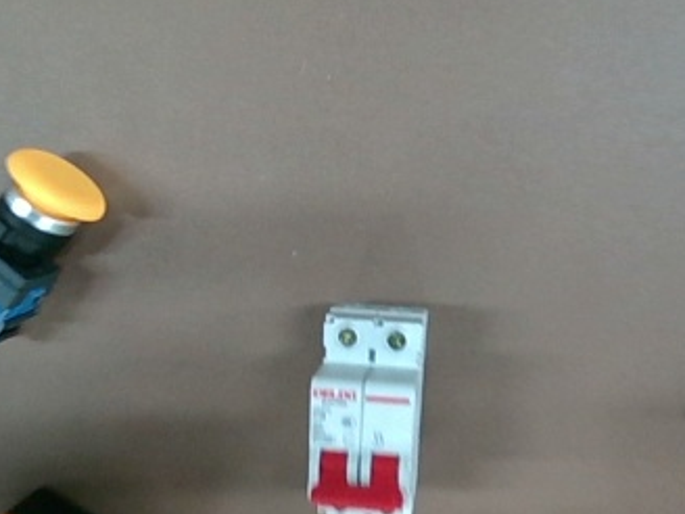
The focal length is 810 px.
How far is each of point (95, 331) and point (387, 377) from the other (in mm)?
141

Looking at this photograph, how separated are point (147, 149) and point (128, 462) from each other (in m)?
0.14

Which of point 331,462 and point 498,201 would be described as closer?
point 331,462

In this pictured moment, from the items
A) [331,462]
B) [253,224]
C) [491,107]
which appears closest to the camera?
[331,462]

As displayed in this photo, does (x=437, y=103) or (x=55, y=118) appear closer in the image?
(x=437, y=103)

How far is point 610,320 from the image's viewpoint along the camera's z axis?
12.42 inches

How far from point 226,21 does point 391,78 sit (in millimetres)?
68

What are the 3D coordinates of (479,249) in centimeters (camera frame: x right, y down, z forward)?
(5.5, -0.3, 32.1)

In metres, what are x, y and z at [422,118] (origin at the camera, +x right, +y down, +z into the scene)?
(0.032, -0.054, 0.318)

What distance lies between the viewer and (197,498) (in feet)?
1.16

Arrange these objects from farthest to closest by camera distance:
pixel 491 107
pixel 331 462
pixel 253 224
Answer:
1. pixel 253 224
2. pixel 491 107
3. pixel 331 462

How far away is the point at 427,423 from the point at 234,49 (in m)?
0.17

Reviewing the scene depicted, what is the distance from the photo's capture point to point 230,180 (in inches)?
13.12

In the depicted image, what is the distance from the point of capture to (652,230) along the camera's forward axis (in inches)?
12.16

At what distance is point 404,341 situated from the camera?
0.943ft

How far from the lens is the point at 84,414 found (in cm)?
35.6

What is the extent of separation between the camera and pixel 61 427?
0.36 m

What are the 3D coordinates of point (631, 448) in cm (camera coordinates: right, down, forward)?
(11.9, 7.9, 32.0)

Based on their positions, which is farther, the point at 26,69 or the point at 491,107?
the point at 26,69

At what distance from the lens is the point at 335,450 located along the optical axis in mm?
272

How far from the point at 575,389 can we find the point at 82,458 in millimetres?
215

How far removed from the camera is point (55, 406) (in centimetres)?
35.8
